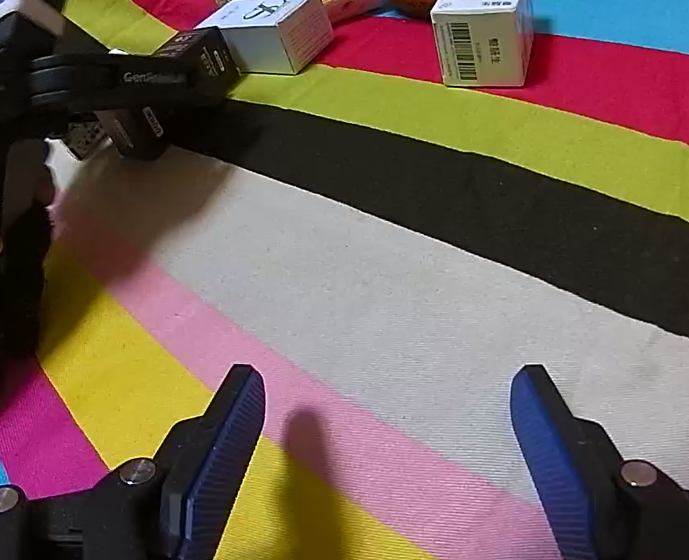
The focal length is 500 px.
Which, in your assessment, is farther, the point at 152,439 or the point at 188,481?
the point at 152,439

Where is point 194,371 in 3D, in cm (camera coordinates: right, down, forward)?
(-5.1, 3.1, 16.1)

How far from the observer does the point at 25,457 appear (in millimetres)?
157

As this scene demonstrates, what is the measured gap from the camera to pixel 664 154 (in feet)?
0.500

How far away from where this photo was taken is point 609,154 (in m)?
0.161

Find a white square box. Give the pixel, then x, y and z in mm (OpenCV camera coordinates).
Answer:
(276, 28), at (-38, -131, 238)

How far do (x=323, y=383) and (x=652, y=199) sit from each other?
0.124m

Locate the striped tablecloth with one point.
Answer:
(635, 202)

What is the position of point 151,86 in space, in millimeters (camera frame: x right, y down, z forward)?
(-82, -79, 187)

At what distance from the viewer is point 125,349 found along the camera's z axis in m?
0.176

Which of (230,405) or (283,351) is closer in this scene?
(230,405)

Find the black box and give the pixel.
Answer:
[204,61]

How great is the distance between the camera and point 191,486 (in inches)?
3.10

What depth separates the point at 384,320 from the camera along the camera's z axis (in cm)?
15.2

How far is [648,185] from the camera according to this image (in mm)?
148

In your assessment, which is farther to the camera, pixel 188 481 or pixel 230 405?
pixel 230 405

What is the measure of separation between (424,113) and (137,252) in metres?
0.140

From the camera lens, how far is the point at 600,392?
117 millimetres

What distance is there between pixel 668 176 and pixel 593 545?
0.137m

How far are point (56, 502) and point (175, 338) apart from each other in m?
0.098

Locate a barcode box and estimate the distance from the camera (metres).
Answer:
(485, 24), 0.180 metres
